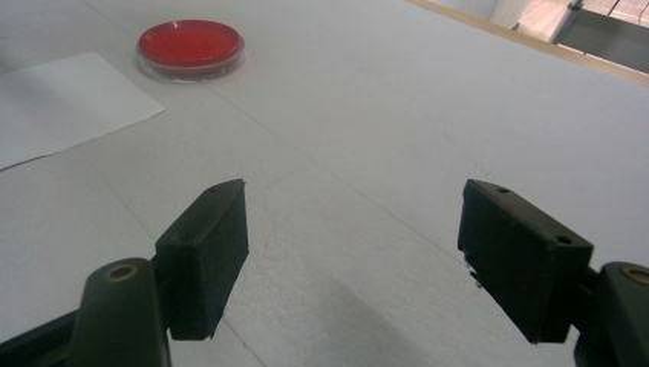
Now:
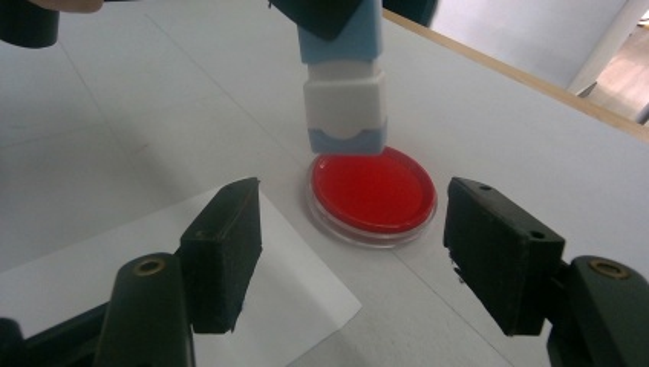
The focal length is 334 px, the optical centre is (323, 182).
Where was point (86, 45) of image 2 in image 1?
out of view
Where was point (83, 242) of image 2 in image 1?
out of view
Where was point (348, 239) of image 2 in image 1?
[167, 78]
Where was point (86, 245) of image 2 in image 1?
out of view
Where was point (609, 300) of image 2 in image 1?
on the gripper
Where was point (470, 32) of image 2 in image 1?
out of view
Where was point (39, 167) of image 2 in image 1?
out of view
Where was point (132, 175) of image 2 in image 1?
out of view
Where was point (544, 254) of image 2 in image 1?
on the gripper
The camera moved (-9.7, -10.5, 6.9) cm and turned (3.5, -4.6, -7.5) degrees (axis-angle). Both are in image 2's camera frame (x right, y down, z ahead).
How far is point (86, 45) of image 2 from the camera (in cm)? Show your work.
Same point in image 1: out of view, so can't triangulate
Estimated depth ≈ 31.0 cm
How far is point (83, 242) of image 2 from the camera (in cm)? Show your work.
Same point in image 1: out of view, so can't triangulate
Estimated depth ≈ 16.4 cm
